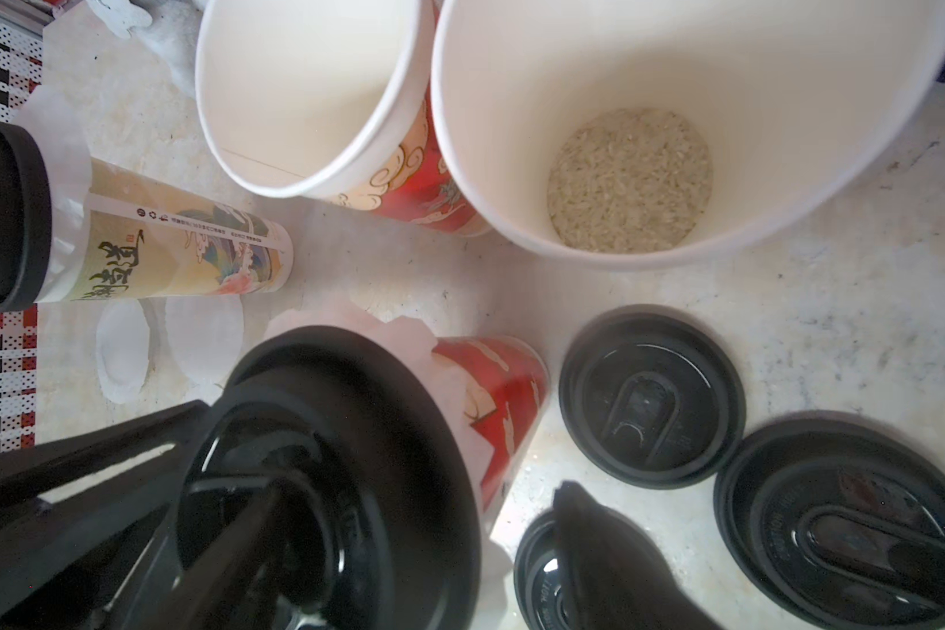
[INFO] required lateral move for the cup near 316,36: Left
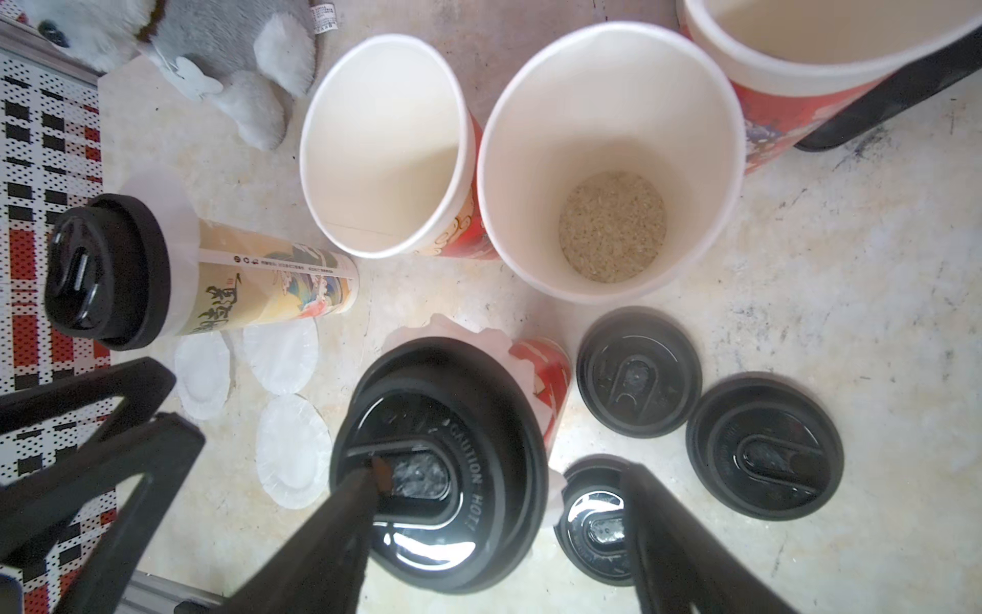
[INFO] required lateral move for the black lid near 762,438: Right
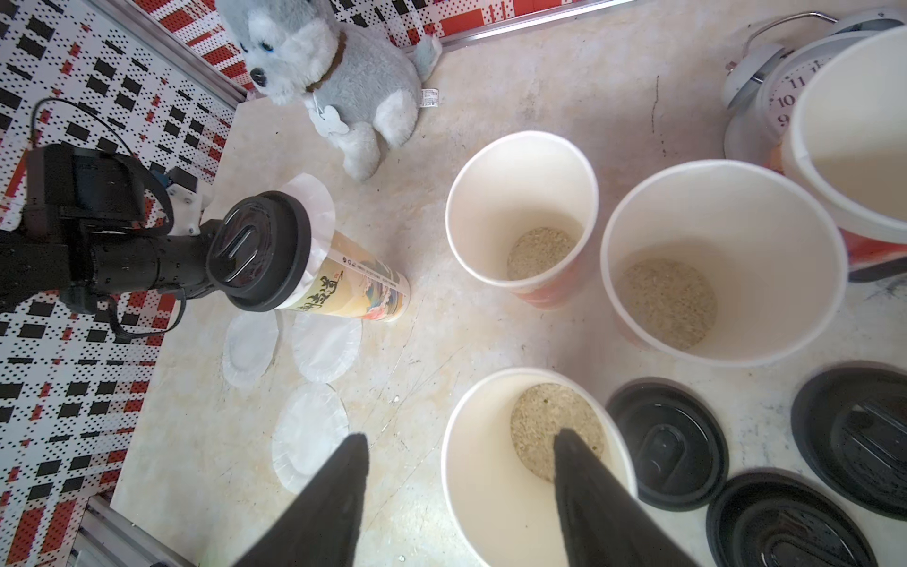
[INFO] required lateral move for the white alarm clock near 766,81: Right
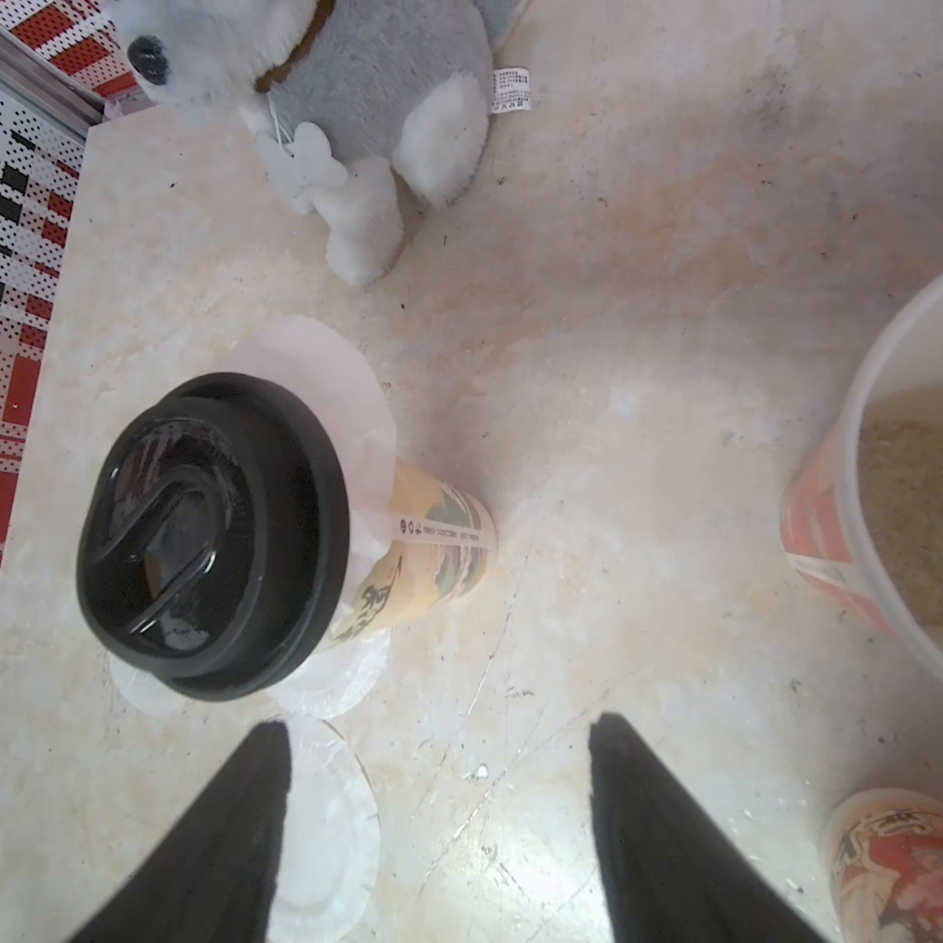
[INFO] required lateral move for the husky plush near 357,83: Left
